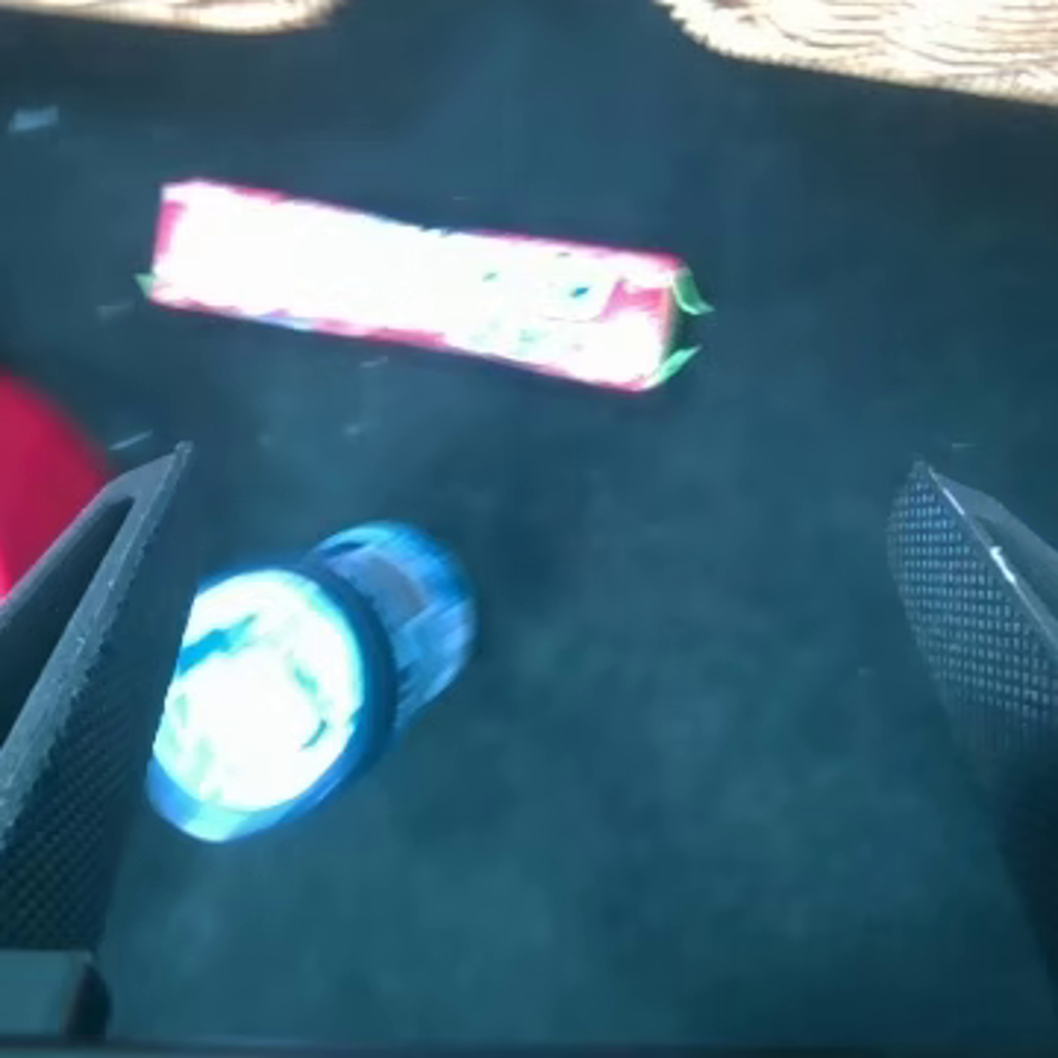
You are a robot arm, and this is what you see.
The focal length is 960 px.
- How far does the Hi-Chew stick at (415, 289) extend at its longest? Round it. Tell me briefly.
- Somewhere around 0.13 m.
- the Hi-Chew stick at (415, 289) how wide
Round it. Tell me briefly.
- Maybe 0.03 m.
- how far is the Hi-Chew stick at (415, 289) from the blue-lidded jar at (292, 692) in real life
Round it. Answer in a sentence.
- That's roughly 0.10 m.
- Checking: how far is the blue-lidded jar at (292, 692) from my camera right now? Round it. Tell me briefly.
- 0.17 m or so.
